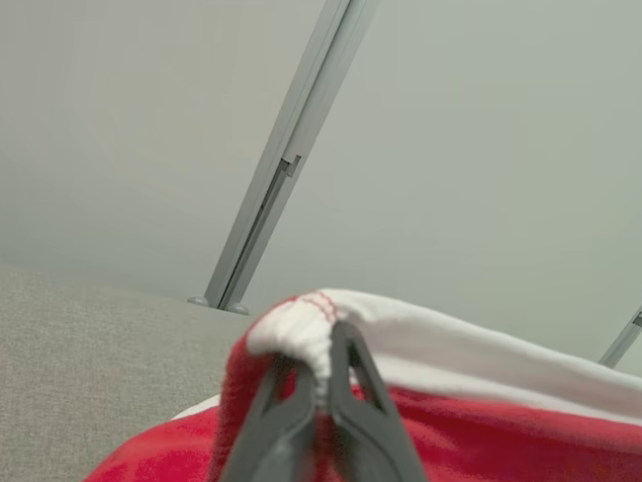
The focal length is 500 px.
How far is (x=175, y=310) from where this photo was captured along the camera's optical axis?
0.44m

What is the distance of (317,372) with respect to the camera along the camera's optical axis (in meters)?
0.08

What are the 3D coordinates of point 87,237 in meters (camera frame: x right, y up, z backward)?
(-0.322, 0.003, -0.697)

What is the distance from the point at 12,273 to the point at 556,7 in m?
0.84

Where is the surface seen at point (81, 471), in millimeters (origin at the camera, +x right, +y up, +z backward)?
(-117, -112, -231)

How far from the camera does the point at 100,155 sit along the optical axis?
2.181ft

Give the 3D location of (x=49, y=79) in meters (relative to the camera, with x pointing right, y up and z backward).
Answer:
(-0.320, 0.189, -0.613)

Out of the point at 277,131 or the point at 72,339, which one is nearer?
the point at 72,339

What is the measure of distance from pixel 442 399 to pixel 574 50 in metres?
0.90

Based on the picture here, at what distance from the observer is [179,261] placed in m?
0.76

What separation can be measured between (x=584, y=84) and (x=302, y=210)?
0.54 metres

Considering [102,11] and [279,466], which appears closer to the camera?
[279,466]

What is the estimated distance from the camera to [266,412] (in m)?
0.08

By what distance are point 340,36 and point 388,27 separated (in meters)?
0.07

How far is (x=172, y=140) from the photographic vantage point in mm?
689

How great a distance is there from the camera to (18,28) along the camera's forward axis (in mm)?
586

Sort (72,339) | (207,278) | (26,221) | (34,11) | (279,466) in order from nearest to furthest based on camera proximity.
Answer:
(279,466), (72,339), (34,11), (26,221), (207,278)

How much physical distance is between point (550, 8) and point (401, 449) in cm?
90.5

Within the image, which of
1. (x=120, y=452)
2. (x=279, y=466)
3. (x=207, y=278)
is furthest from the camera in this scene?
(x=207, y=278)

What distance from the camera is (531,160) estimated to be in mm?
912

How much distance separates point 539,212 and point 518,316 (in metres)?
0.24

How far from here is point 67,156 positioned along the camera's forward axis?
651 millimetres

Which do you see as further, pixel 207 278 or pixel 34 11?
pixel 207 278
